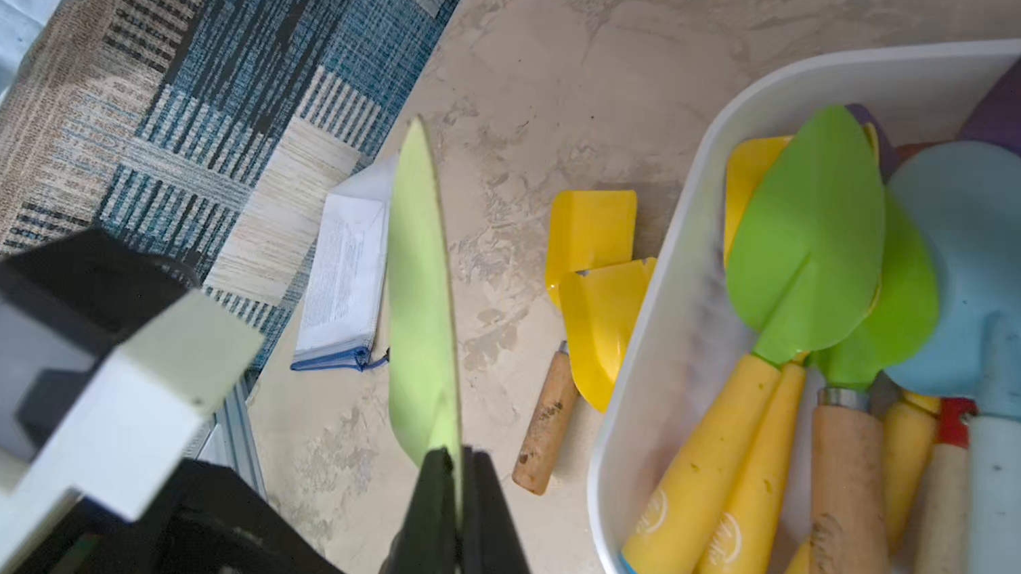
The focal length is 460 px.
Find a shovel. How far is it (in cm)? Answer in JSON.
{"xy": [809, 239], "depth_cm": 20.7}
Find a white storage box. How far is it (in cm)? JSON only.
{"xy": [921, 87], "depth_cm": 19.3}
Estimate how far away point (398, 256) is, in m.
0.121
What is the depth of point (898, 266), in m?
0.185
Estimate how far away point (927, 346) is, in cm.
18.0
